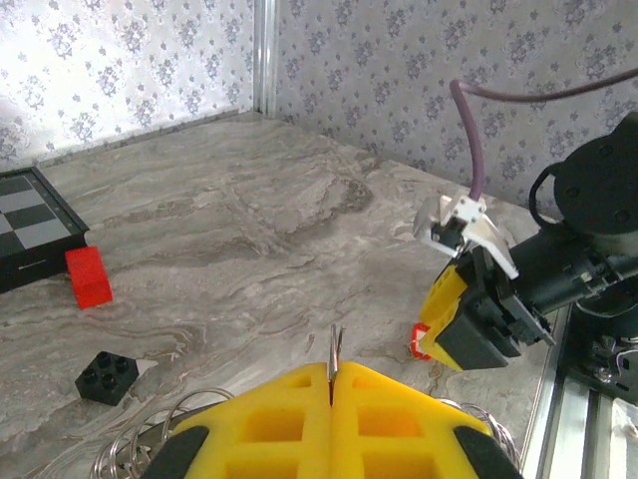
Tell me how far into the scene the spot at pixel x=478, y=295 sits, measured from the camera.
Estimated at 0.288 meters.
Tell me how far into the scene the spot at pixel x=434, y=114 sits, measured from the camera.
Estimated at 0.765 meters.
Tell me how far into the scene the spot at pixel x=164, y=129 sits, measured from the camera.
Estimated at 0.772 meters.
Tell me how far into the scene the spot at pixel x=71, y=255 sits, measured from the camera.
Estimated at 0.389 meters.
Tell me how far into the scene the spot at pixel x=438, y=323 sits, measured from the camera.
Estimated at 0.322 meters.
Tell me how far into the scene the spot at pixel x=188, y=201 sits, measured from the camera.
Estimated at 0.556 meters.
